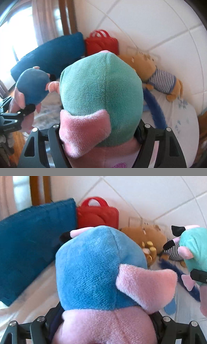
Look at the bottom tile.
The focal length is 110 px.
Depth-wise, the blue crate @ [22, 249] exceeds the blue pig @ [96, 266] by 21.1 cm.
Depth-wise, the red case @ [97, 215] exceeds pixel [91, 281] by 48.4 cm.
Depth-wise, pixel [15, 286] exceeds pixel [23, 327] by 22.5 cm.
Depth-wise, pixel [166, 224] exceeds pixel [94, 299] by 50.7 cm.
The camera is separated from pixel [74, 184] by 60.6 cm.
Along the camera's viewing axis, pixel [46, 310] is 30.8 cm out.
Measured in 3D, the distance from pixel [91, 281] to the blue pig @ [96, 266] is 1.1 cm.
